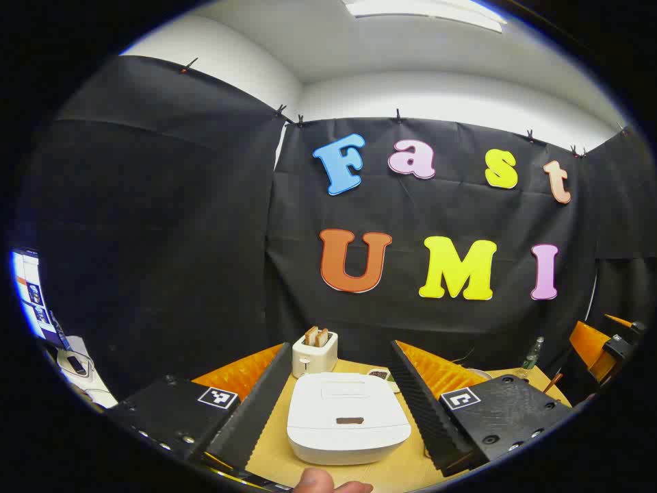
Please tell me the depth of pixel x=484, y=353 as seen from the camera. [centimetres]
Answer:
65.5 cm
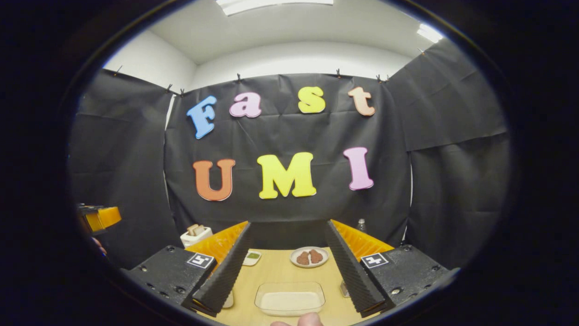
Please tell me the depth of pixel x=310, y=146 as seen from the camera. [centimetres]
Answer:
97.2 cm
